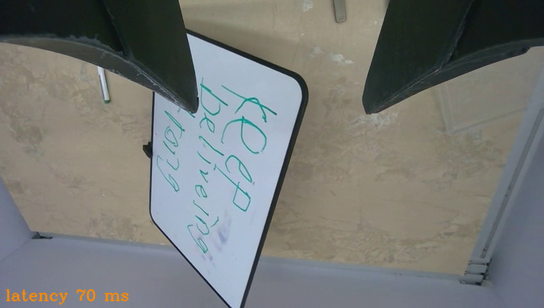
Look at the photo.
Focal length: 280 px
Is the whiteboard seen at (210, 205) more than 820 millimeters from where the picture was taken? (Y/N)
N
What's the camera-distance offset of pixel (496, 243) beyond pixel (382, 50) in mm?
428 millimeters
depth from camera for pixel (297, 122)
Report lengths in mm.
299 millimeters
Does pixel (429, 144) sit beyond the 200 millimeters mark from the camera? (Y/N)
Y
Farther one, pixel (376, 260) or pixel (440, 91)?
Pixel (376, 260)
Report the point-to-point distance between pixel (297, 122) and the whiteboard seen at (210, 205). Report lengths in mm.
226 millimeters
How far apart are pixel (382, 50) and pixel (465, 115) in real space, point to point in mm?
407 millimeters
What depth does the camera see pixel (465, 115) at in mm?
435 millimeters
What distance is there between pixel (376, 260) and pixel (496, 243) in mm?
236 millimeters
